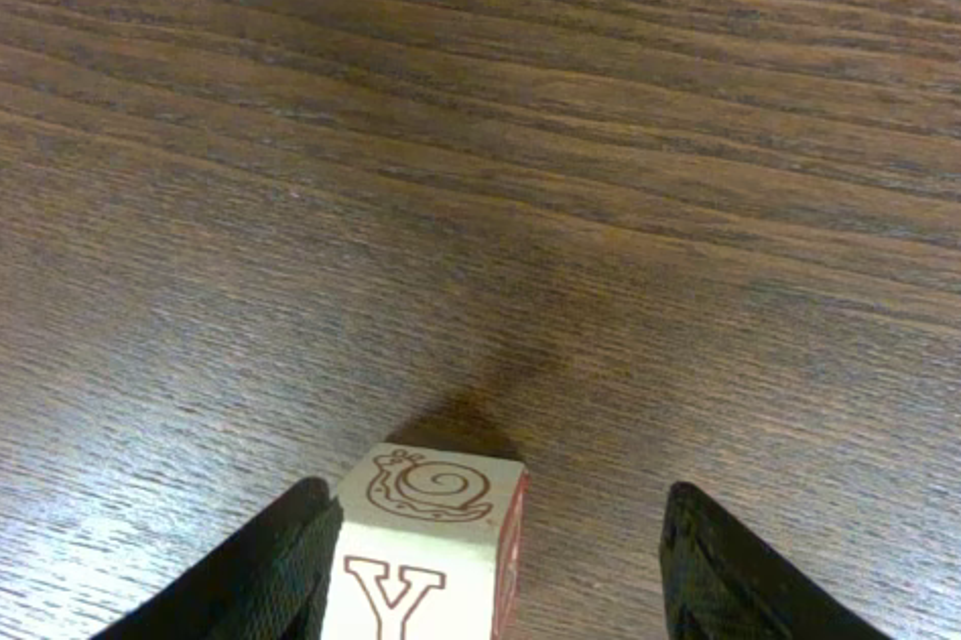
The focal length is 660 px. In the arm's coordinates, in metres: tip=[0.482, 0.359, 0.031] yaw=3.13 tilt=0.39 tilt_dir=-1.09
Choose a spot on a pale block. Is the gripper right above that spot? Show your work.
Pale block: at (429, 541)
Going straight down, the gripper lands at: (528, 432)
Gap right in the picture ≈ -0.011 m
Gap up in the picture ≈ -0.008 m
Picture right, in the arm's axes = (cos(yaw), sin(yaw)) = (cos(3.13), sin(3.13)) = (-1.000, 0.012)
Picture up, in the arm's axes = (-sin(yaw), cos(yaw)) = (-0.012, -1.000)
Move = gap right * picture right + gap up * picture up = -0.011 * (-1.000, 0.012) + (-0.008) * (-0.012, -1.000) = (0.011, 0.008) m
Goal = tip + move = (0.482, 0.359) + (0.011, 0.008) = (0.493, 0.367) m
Length of the move = sqrt(0.011^2 + 0.008^2) = 0.014 m
Lined up (within 0.02 m)? 0.014 < 0.02, so yes
